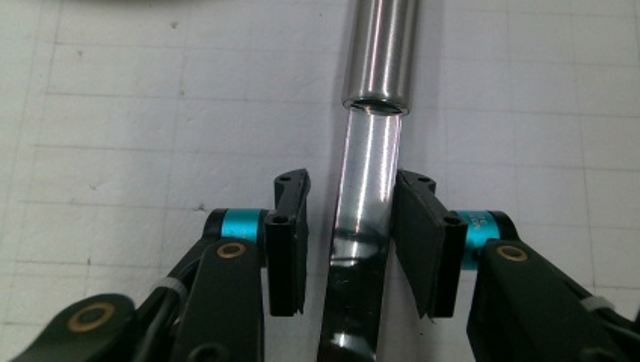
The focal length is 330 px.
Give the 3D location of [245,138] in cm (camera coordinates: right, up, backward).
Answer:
(-2.6, 1.5, -11.4)

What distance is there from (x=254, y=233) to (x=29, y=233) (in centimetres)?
8.9

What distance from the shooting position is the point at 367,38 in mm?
103

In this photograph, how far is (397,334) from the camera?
105 millimetres

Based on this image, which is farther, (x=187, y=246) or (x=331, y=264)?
(x=187, y=246)

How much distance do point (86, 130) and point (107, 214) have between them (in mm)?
31

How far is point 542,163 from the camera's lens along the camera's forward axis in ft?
0.37

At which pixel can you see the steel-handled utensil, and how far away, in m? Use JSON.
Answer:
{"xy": [366, 187], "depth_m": 0.088}

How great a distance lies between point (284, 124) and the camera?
0.12 meters

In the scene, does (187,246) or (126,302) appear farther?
(187,246)

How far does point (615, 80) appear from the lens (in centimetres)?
11.9

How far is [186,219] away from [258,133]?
0.04 metres

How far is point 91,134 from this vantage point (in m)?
0.11

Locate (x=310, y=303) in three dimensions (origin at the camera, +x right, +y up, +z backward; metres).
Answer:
(-0.003, -0.040, -0.106)

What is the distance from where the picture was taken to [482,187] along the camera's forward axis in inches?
4.41

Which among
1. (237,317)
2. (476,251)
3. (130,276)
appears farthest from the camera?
(130,276)

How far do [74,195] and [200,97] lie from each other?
0.177 ft

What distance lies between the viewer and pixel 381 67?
10.0cm
